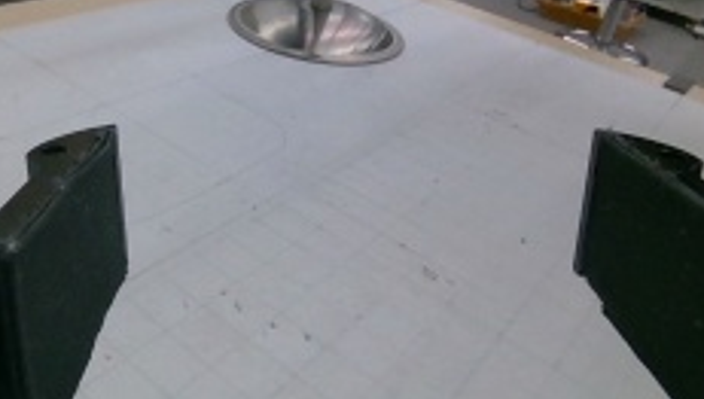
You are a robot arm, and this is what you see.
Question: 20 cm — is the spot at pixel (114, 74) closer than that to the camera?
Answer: Nope.

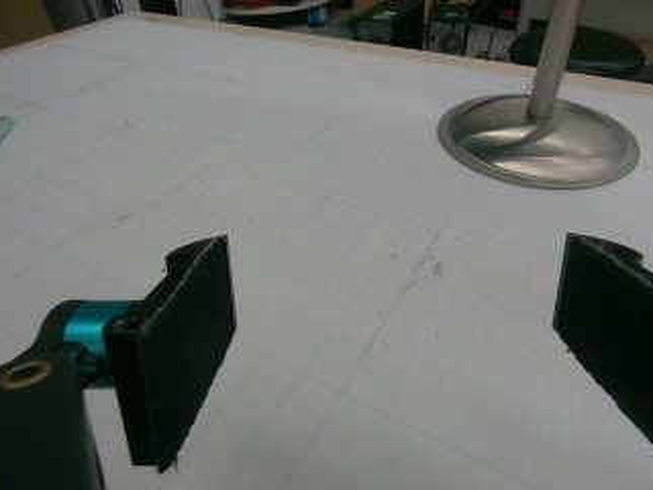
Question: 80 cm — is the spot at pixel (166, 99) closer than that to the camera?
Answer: Yep.

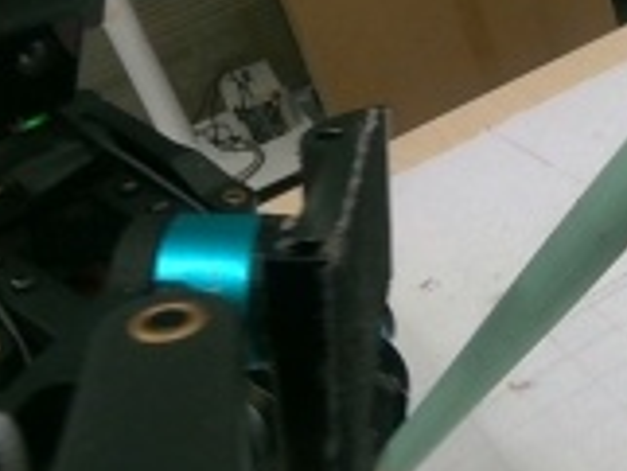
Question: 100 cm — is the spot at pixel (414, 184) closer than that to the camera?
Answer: Yep.

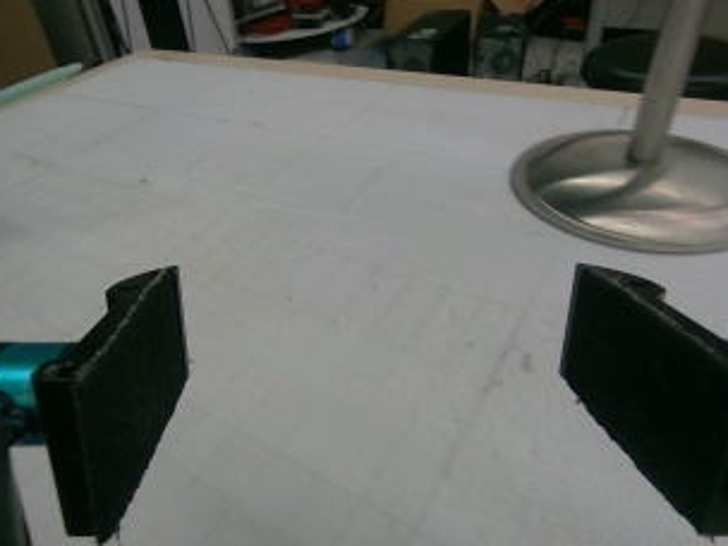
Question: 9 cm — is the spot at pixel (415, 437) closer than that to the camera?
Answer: Nope.

